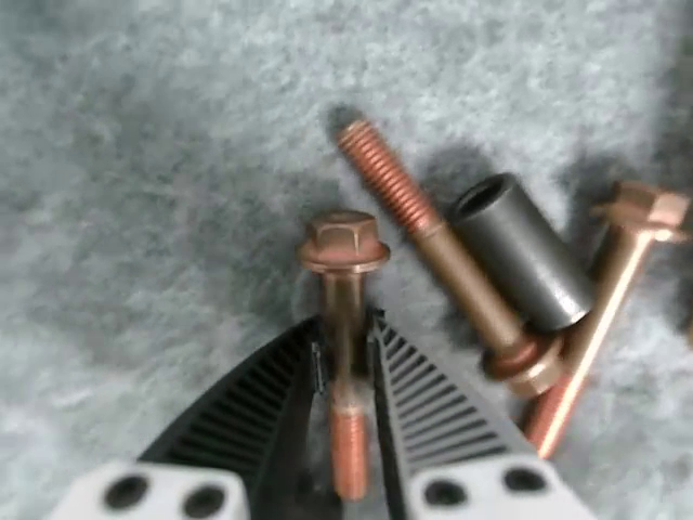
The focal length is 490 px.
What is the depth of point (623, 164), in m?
0.117
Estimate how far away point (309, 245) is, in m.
0.111
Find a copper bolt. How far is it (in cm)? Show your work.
Location: (525, 360)
Endpoints: (338, 144), (550, 386)
Apparent size = sqrt((550 - 338)**2 + (386 - 144)**2) = 322 px
Physical size ~ 7.9 cm
Distance = focal length * physical size / apparent size = 490 * 7.9 / 322 = 12.0 cm
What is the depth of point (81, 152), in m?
0.110
